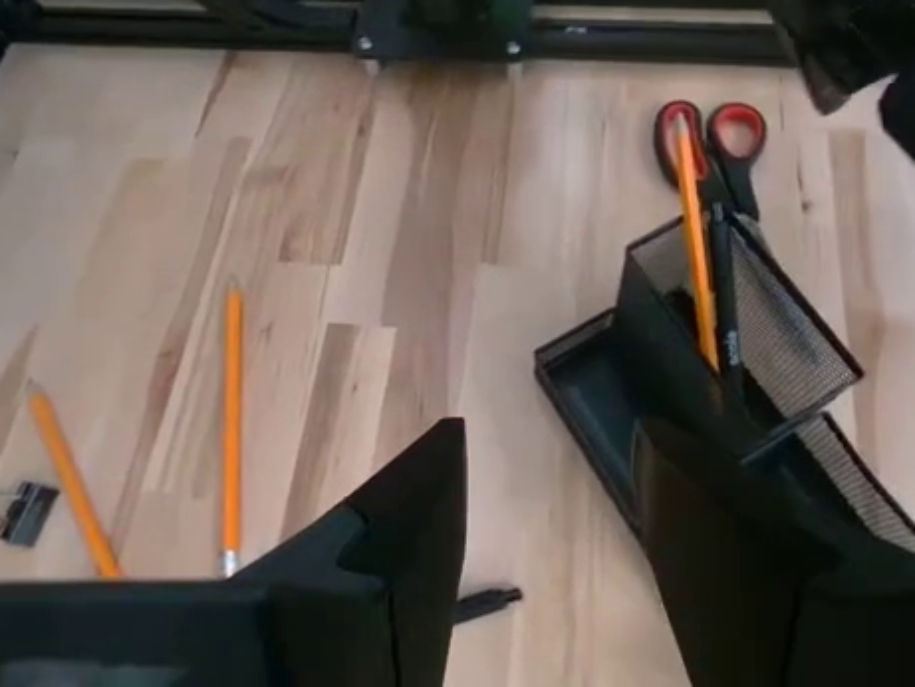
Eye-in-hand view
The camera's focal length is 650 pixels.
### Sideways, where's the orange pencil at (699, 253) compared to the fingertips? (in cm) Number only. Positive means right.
8.2

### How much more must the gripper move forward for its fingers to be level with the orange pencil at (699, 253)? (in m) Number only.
0.195

